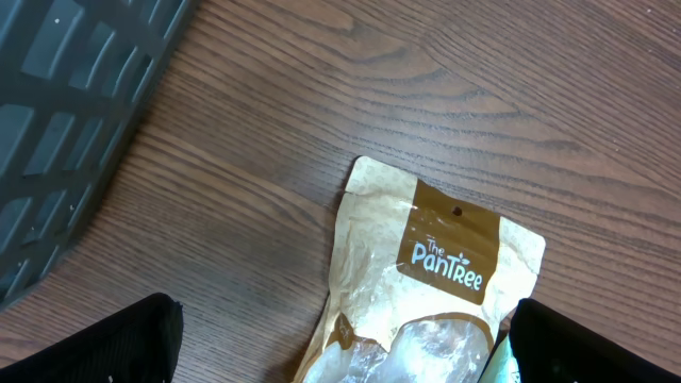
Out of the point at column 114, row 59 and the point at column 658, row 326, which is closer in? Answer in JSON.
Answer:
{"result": "point at column 114, row 59"}
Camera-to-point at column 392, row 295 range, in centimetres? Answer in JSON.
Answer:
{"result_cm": 21.0}
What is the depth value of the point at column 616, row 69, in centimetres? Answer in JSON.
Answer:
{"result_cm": 24.8}
